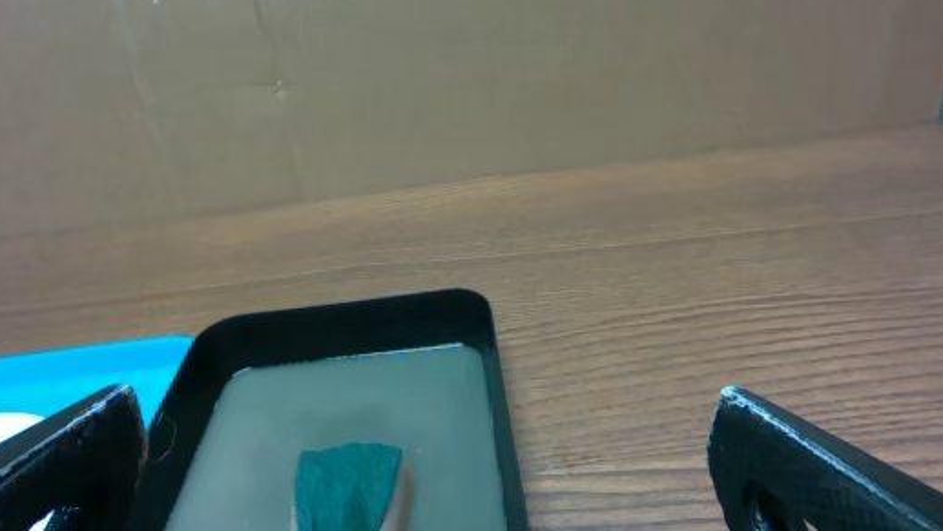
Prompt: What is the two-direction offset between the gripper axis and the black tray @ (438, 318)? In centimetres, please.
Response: Right: 0.8 centimetres / down: 15.5 centimetres.

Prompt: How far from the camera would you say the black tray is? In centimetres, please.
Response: 37.9 centimetres.

